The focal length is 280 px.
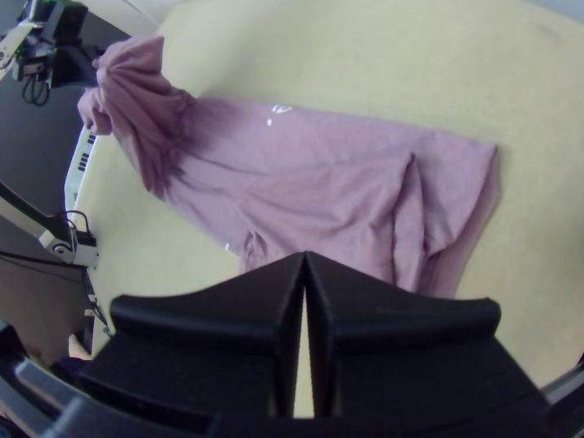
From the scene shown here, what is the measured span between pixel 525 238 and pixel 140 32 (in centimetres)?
164.4

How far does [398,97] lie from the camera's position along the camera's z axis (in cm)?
22.3

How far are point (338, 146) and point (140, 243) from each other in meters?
0.361

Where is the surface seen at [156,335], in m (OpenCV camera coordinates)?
(-0.024, 0.021, 0.042)

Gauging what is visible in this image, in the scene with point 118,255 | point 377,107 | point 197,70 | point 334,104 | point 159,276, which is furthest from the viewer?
point 118,255

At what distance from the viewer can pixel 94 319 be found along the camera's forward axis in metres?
0.530

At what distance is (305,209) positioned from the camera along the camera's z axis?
0.806 ft

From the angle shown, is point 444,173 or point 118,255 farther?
point 118,255

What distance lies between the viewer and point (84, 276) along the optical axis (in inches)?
22.32

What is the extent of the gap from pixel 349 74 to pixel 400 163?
0.121 m

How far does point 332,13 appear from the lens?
27.8cm

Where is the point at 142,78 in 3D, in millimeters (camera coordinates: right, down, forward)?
(-206, -182, 301)

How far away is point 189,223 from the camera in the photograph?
1.152ft

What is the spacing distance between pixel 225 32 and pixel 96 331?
726 millimetres

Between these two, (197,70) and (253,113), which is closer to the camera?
(253,113)

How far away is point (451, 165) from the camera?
0.622 ft

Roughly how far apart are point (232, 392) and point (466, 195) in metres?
0.206

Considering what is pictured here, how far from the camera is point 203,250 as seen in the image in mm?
329

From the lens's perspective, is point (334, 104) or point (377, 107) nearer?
point (377, 107)

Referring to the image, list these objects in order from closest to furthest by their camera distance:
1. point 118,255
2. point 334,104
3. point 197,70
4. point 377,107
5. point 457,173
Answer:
point 457,173, point 377,107, point 334,104, point 197,70, point 118,255

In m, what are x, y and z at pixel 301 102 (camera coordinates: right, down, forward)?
(0.009, -0.125, 0.282)

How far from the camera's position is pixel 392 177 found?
19.8 centimetres

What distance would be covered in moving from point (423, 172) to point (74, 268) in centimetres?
75.4
